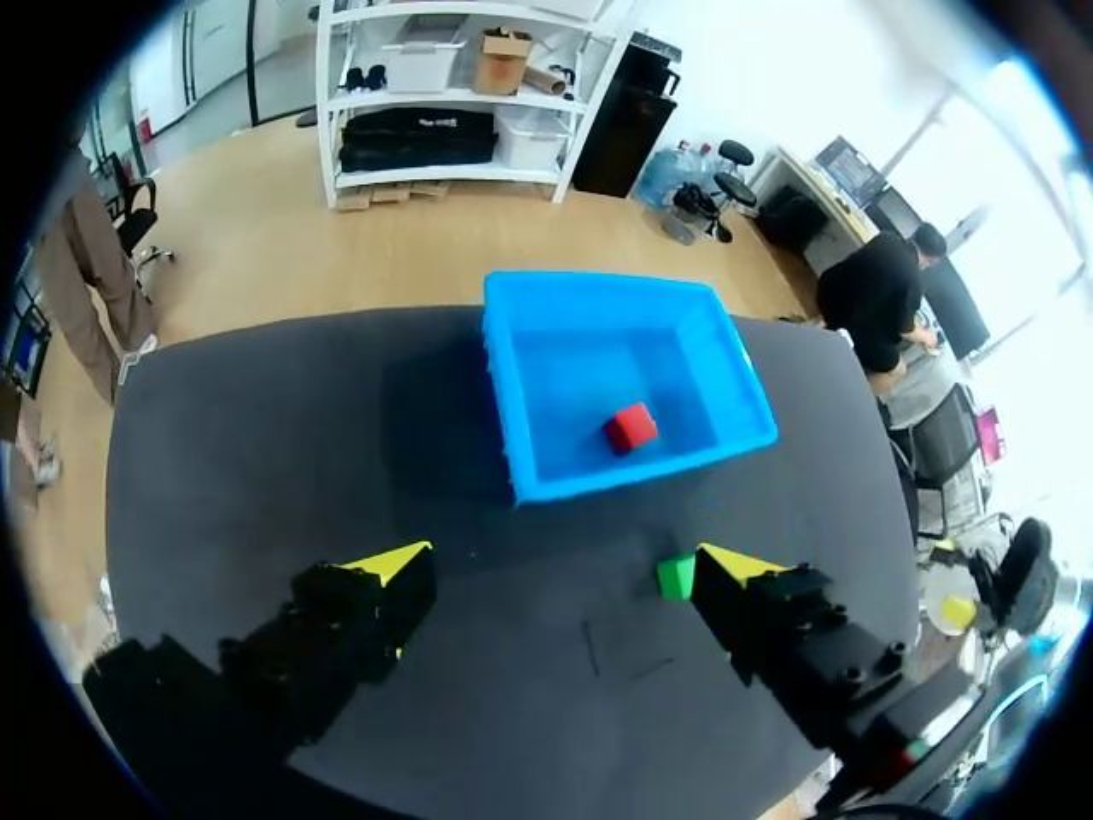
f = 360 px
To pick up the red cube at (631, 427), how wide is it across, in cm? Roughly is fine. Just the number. 4
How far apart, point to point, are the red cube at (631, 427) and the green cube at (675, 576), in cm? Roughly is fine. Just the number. 12
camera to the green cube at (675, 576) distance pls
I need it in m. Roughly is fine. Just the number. 0.25
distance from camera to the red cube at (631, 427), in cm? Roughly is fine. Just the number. 28
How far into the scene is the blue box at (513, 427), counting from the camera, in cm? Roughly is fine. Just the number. 21
